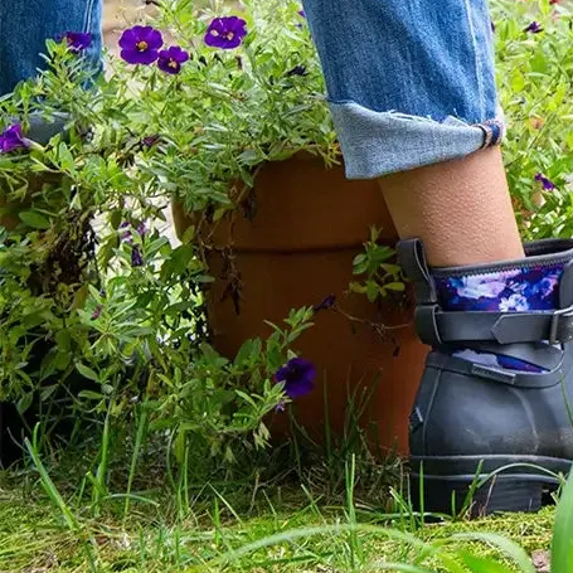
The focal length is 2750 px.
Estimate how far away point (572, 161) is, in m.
2.680
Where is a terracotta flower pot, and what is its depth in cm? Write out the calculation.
Pixel: (312, 273)
Endpoints: (256, 175), (401, 452)
Size in the image = sqrt((401 - 256)^2 + (452 - 175)^2) = 313 px
True size: about 29.7 cm
Distance = focal length * true size / size in the image = 2750 * 29.7 / 313 = 260.9 cm
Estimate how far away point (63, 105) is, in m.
2.653
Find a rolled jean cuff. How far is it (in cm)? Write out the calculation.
Pixel: (406, 140)
Endpoints: (340, 141), (504, 136)
Size in the image = sqrt((504 - 340)^2 + (141 - 136)^2) = 164 px
True size: about 14.1 cm
Distance = focal length * true size / size in the image = 2750 * 14.1 / 164 = 236.4 cm
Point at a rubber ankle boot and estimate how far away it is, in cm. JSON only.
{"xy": [530, 391], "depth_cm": 247.0}
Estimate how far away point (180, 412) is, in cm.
256.8
